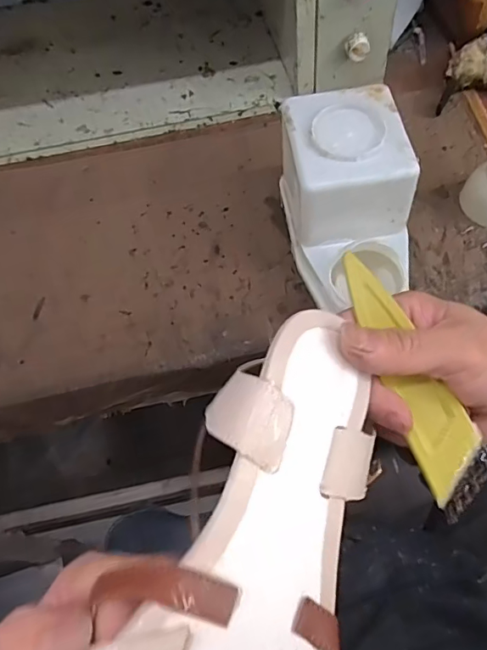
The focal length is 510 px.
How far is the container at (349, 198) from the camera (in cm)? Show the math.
Edge pixels: (312, 93), (348, 309)
True span ≈ 20.1 cm
Span in the image = sqrt((348 - 312)^2 + (309 - 93)^2) = 219 px
Depth = focal length * true span / span in the image = 510 * 20.1 / 219 = 46.8 cm
